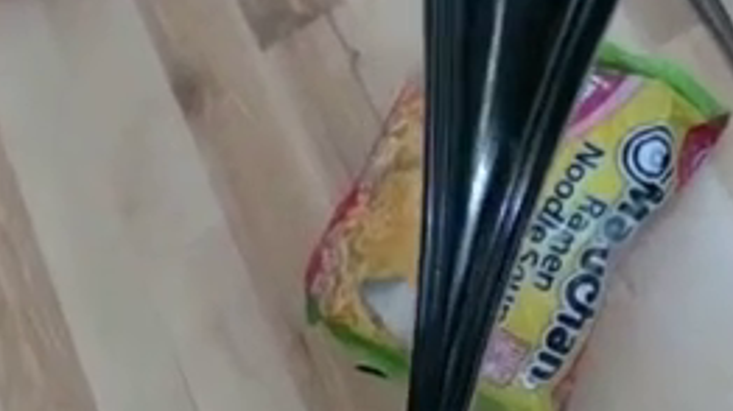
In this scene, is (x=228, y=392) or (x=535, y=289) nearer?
(x=535, y=289)

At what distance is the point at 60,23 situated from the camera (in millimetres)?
436

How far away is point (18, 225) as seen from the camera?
1.370 ft

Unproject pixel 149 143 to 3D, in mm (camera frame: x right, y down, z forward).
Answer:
(-96, -26, 406)

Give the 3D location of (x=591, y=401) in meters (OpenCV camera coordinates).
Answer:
(0.081, 0.071, 0.324)

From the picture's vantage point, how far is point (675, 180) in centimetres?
31.4

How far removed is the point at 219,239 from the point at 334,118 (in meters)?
0.069

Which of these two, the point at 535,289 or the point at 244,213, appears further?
the point at 244,213

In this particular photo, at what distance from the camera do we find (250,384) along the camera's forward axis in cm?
36.4

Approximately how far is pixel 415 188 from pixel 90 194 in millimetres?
164

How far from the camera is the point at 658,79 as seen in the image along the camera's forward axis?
0.318 metres

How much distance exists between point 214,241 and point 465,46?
1.026ft

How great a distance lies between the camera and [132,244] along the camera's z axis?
1.302 feet

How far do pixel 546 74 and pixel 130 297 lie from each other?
0.335m

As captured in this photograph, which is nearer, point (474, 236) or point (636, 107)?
point (474, 236)

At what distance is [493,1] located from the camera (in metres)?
0.081

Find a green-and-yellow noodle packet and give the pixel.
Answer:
(524, 272)

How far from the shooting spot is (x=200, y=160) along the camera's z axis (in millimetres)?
396
